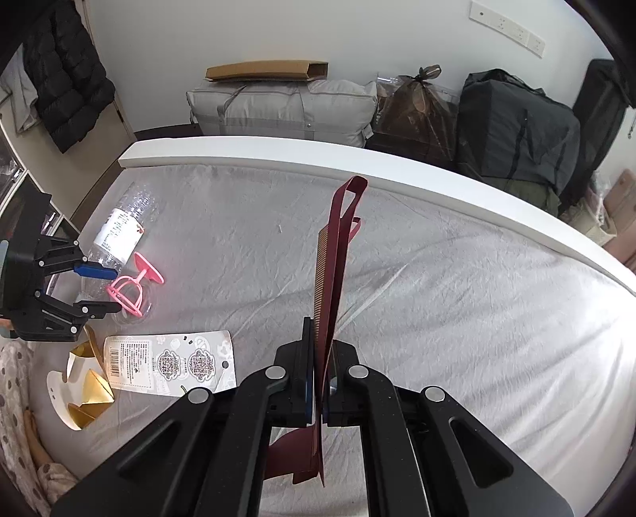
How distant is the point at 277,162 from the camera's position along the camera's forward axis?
0.327m

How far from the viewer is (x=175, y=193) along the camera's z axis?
1.098 feet

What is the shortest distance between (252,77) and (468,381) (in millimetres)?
931

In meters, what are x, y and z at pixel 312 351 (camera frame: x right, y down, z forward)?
(0.000, 0.033, 0.092)

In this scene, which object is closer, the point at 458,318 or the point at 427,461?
the point at 427,461

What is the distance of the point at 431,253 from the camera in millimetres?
274

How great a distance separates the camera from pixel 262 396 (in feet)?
0.217

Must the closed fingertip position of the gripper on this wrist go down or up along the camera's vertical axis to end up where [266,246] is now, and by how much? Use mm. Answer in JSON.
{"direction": "up", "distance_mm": 60}

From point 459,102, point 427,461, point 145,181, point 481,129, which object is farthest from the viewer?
point 459,102

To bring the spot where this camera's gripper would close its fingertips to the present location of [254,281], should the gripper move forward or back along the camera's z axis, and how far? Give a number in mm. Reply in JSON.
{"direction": "forward", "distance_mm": 135}

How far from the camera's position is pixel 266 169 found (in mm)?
338

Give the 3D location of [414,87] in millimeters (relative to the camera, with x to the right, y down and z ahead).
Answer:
(364, -640, 649)

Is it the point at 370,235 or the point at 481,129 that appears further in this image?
the point at 481,129

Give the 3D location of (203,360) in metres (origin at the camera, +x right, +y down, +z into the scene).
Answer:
(-0.111, 0.096, 0.218)

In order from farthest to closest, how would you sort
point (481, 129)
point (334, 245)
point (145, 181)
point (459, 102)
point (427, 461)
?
point (459, 102) > point (481, 129) > point (145, 181) > point (334, 245) > point (427, 461)

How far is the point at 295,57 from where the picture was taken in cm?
72.9

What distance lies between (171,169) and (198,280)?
0.242 metres

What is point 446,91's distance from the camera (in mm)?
644

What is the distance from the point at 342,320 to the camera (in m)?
0.240

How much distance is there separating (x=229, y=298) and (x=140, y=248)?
17.6 centimetres

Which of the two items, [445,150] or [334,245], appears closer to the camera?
[334,245]

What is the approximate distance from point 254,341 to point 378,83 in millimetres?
894

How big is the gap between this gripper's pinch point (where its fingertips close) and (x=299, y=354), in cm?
3.8

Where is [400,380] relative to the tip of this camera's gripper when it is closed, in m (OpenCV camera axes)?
(0.084, 0.074, 0.078)

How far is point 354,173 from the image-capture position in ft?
1.020

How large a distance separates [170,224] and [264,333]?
0.709ft

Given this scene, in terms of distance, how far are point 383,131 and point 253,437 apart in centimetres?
91.2
